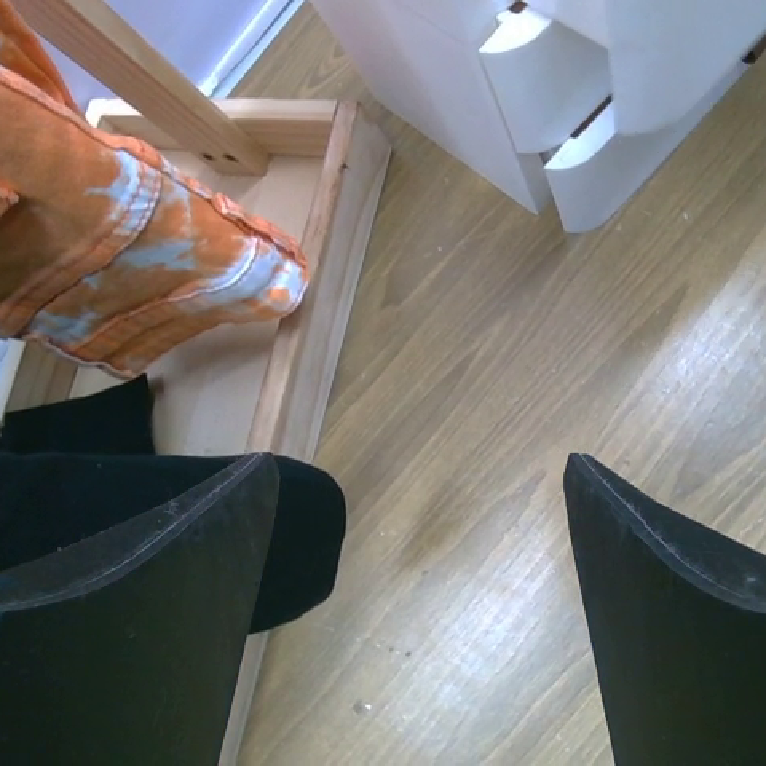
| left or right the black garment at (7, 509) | left |
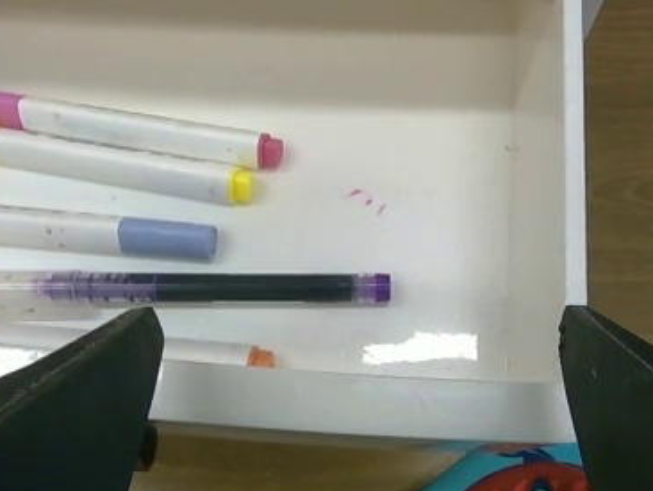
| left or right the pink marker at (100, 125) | left |
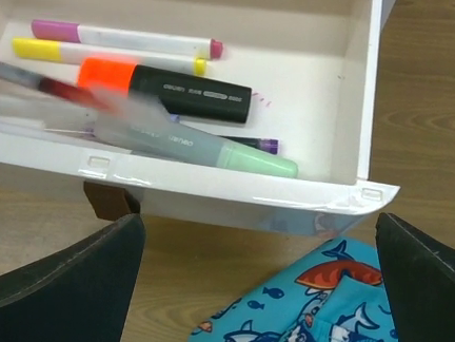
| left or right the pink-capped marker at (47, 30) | left |
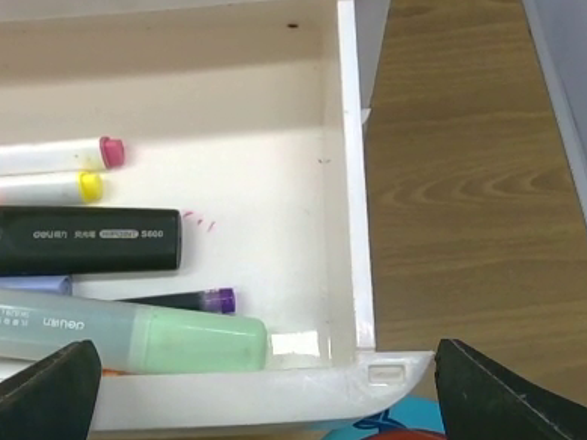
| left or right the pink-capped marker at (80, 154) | left |
